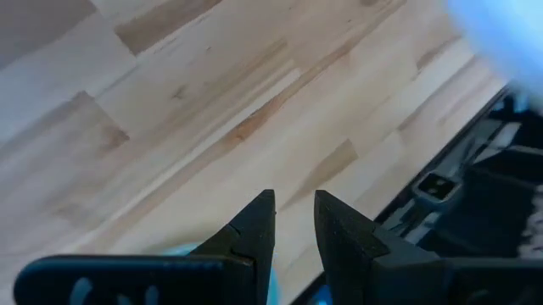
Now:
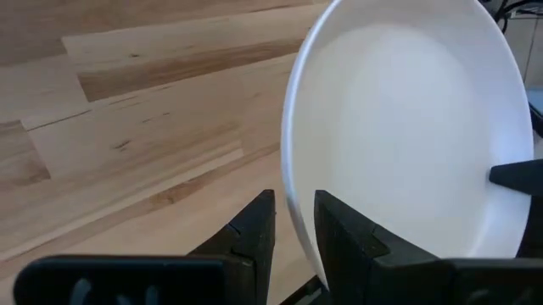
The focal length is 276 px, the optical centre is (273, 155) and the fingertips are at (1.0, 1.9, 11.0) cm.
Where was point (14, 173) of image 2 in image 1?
[99, 140]
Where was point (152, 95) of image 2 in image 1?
[190, 31]
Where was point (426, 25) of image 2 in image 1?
out of view
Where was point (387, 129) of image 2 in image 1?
out of view
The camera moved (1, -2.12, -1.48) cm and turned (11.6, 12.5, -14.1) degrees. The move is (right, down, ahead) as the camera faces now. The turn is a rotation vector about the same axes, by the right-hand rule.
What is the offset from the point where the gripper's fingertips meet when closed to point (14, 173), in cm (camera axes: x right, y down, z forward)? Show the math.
In image 1: (99, 140)
Lens distortion: small
Corrected for the turn = (99, 140) rotated by (-11.6, -12.5, 14.1) degrees = (6, 140)
Parallax in y = 140 − 173 = -33 px
Pixels from centre = 140 − 155 = -15 px
Depth = (focal length × move down − pixels from centre × move ahead) / parallax = (276 × (-2.12) − (-15) × (-1.48)) / (-33) = (-585.12 − 22.2) / (-33) = -607.32 / (-33) = 18.4 cm
Right of the camera ≈ -17.5 cm
Down from the camera ≈ 1.2 cm
Offset = (right, down, depth) − fingertips = (-17.5, 1.2, 18.4) − (1.0, 1.9, 11.0) = (-18.5, -0.7, 7.4) cm
Is that point where the fingertips would close? no
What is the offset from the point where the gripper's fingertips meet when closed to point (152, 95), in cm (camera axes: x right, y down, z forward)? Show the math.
In image 1: (190, 31)
Lens distortion: small
Corrected for the turn = (190, 31) rotated by (-11.6, -12.5, 14.1) degrees = (156, 63)
Parallax in y = 63 − 95 = -32 px
Pixels from centre = 63 − 155 = -92 px
Depth = (focal length × move down − pixels from centre × move ahead) / parallax = (276 × (-2.12) − (-92) × (-1.48)) / (-32) = (-585.12 − 136.16) / (-32) = -721.28 / (-32) = 22.5 cm
Right of the camera = (x − centre x) × depth / focal length = (152 − 273) × 22.5 / 276 = -9.9 cm
Down from the camera = (y − centre y) × depth / focal length = (95 − 155) × 22.5 / 276 = -4.9 cm
Offset = (right, down, depth) − fingertips = (-9.9, -4.9, 22.5) − (1.0, 1.9, 11.0) = (-10.9, -6.8, 11.5) cm
Is that point where the fingertips would close? no
